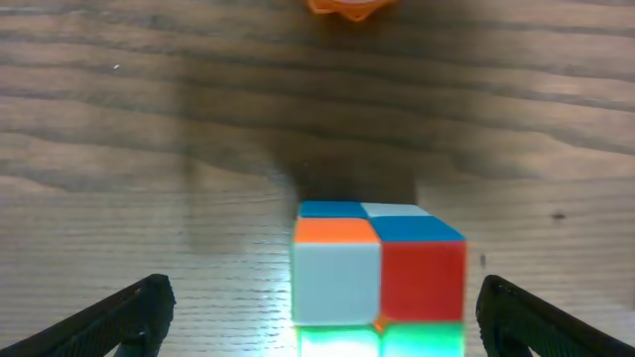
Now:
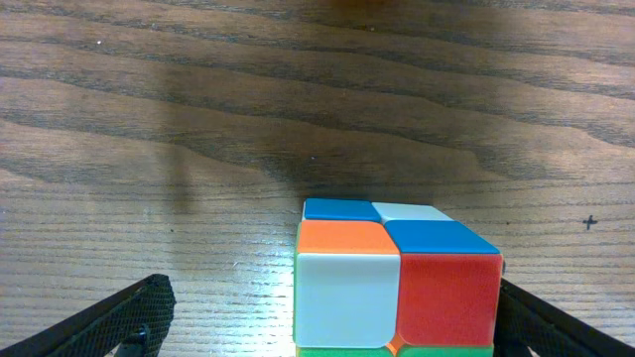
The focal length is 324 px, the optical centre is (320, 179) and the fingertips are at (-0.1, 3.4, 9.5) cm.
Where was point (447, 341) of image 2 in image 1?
[424, 317]
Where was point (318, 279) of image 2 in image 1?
[311, 267]
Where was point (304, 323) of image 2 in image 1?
[300, 306]
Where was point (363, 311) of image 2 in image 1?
[350, 293]
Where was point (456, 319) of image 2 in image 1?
[430, 297]
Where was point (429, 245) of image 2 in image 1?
[406, 235]
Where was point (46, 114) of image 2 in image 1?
[69, 130]
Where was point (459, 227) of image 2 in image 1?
[435, 221]
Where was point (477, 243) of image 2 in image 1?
[448, 233]
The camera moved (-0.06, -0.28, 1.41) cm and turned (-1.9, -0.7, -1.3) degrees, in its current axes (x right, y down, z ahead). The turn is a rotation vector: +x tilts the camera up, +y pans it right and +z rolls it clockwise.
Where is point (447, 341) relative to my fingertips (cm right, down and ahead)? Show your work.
Match in image 1: (424, 317)
Lens distortion: small
Without the rotation = (424, 317) rotated by (1.9, 0.7, 1.3) degrees = (424, 307)
Parallax in y = 307 - 341 = -34 px
Pixels from centre = 307 - 179 = 128 px
Depth = (focal length * move down - pixels from centre * move ahead) / parallax = (324 * (-0.28) - 128 * 1.41) / (-34) = (-90.72 - 180.48) / (-34) = -271.2 / (-34) = 8.0 cm
Right of the camera = (x - centre x) * depth / focal length = (447 - 320) * 8.0 / 324 = 3.1 cm
Down from the camera = (y - centre y) * depth / focal length = (341 - 179) * 8.0 / 324 = 4.0 cm
From the fingertips = (right, down, depth) - fingertips = (3.1, 4.0, 8.0) - (-0.1, 3.4, 9.5) = (3.2, 0.6, -1.5) cm
Would closing now pinch that exact spot? maybe
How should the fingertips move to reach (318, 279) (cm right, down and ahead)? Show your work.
Match in image 1: (311, 267)
Lens distortion: small
Without the rotation = (311, 267) rotated by (1.9, 0.7, 1.3) degrees = (313, 255)
Parallax in y = 255 - 279 = -24 px
Pixels from centre = 255 - 179 = 76 px
Depth = (focal length * move down - pixels from centre * move ahead) / parallax = (324 * (-0.28) - 76 * 1.41) / (-24) = (-90.72 - 107.16) / (-24) = -197.88 / (-24) = 8.2 cm
Right of the camera = (x - centre x) * depth / focal length = (318 - 320) * 8.2 / 324 = -0.1 cm
Down from the camera = (y - centre y) * depth / focal length = (279 - 179) * 8.2 / 324 = 2.5 cm
From the fingertips = (right, down, depth) - fingertips = (-0.1, 2.5, 8.2) - (-0.1, 3.4, 9.5) = (0.0, -0.9, -1.3) cm
Would closing now pinch that exact spot? maybe
